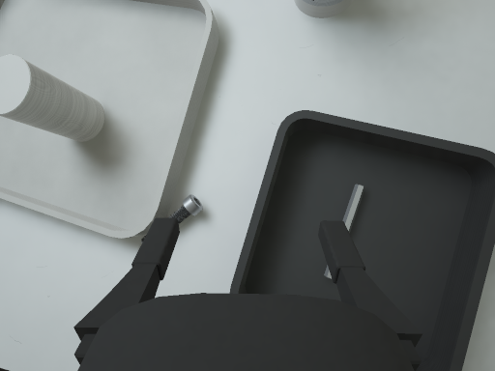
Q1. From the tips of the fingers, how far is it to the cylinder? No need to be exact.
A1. 216 mm

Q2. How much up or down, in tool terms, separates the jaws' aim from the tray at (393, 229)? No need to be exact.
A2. 71 mm down

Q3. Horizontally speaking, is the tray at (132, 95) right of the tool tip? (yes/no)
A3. no

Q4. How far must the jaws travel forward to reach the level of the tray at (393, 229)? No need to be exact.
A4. 86 mm

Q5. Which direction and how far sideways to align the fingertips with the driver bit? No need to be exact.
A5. 84 mm to the right

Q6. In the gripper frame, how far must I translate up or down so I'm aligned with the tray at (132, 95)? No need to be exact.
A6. 13 mm up

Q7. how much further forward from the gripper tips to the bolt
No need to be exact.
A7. 111 mm

